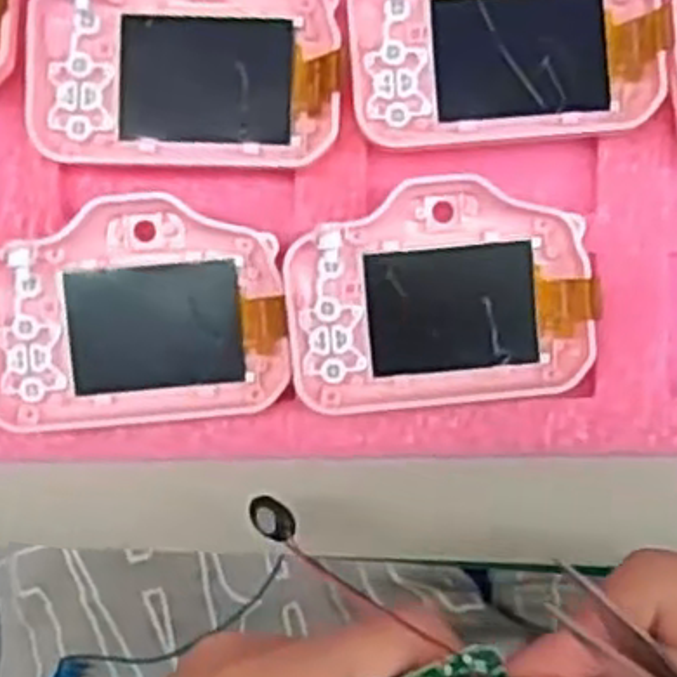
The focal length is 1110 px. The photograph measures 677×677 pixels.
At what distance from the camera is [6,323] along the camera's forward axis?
31.0 cm

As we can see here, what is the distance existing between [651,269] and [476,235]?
5.1 cm

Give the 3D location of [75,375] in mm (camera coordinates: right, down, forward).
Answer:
(-74, 11, 314)

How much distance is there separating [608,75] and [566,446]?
0.105 m

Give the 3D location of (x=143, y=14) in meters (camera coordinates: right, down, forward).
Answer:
(-0.054, -0.090, 0.312)

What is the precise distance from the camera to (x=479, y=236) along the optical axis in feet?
1.021

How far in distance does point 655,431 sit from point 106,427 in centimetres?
15.6

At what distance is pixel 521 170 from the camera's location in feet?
1.052

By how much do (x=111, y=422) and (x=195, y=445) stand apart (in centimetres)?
2.4

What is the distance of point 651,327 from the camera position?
12.35 inches

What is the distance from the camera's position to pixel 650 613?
26.0cm

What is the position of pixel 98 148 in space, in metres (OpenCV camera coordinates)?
(-0.066, -0.053, 0.311)

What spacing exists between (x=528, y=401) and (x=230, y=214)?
101 mm

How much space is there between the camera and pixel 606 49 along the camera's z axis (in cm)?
30.7

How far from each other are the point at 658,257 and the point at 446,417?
0.075m

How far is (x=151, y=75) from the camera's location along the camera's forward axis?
1.021ft

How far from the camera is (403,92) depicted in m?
0.308

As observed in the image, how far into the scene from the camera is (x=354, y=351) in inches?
12.25
